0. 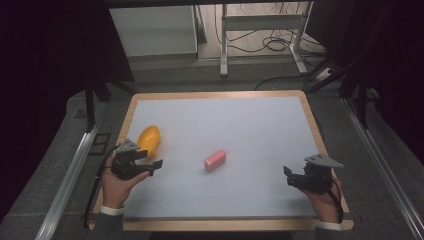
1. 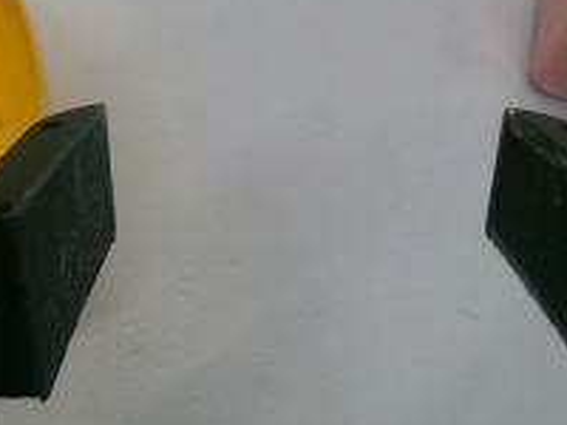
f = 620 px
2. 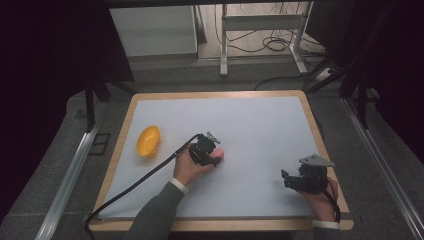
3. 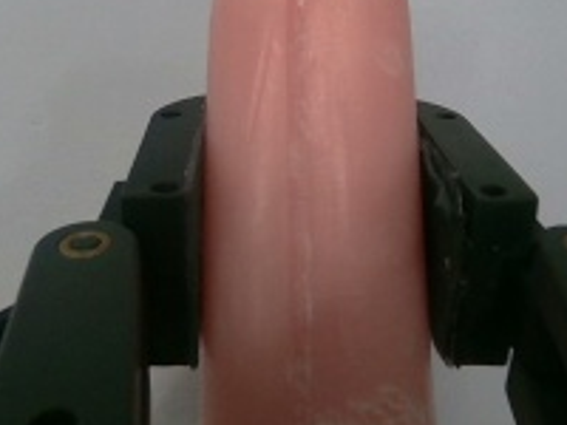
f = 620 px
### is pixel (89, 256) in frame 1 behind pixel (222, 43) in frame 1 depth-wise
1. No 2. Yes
1

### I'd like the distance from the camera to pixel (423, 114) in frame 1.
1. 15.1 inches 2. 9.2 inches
2

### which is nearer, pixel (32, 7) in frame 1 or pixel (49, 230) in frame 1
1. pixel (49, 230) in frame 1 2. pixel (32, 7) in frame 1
1

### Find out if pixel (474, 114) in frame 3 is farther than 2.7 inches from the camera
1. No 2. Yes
2

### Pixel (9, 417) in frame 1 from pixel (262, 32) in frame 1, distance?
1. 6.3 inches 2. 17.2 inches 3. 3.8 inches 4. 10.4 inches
1

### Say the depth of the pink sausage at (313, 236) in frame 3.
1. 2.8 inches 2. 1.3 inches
1

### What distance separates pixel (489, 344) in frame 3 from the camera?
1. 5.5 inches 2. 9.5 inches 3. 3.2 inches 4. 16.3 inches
3

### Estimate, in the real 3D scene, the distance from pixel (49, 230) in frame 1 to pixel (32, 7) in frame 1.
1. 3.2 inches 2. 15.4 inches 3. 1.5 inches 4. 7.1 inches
4

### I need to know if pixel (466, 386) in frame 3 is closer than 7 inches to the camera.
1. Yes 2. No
1

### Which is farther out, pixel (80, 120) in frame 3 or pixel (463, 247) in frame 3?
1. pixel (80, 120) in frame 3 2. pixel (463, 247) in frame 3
1

